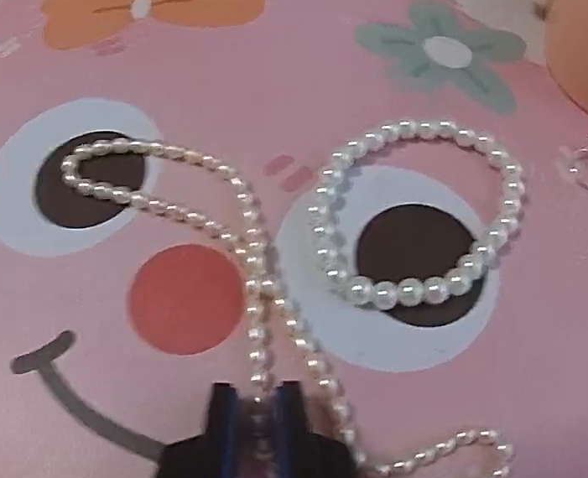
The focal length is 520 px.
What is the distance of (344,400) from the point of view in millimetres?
132

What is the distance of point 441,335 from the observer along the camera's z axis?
0.142m

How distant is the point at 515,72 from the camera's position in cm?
20.2

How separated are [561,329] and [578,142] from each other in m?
0.084

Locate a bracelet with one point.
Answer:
(418,216)

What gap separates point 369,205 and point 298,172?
1.02 inches

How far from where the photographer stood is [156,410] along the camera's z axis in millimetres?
128

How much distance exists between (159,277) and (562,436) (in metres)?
0.128

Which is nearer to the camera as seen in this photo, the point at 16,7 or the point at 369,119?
the point at 369,119

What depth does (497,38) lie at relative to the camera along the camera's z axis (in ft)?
0.704

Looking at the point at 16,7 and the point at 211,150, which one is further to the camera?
the point at 16,7

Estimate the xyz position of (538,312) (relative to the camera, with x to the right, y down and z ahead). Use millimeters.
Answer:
(76, 22, 146)

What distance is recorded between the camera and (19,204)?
160mm

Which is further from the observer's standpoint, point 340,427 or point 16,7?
point 16,7

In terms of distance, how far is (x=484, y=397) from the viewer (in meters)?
0.132

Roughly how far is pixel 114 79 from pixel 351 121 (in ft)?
0.313

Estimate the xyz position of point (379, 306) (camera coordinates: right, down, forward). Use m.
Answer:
(0.024, 0.019, 0.144)

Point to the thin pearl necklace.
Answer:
(179, 199)

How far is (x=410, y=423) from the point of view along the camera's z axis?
0.128m
